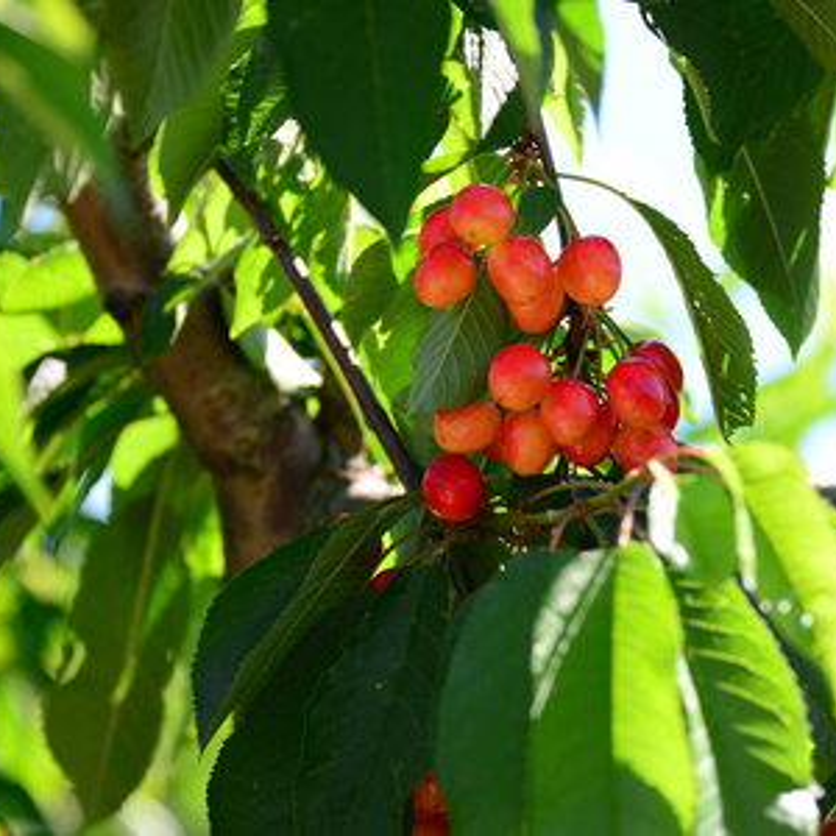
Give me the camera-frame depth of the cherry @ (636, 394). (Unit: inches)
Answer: Its depth is about 26.6 in.
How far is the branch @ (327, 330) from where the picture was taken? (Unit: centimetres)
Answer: Roughly 80.8 cm.
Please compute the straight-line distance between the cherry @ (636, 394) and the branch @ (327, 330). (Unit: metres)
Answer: My estimate is 0.167 m.
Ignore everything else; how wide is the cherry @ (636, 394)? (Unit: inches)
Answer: roughly 0.8 in
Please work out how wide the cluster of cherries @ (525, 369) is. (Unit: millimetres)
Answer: Just about 89 mm.
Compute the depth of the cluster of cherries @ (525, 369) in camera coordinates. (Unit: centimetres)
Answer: 68.2 cm, roughly.
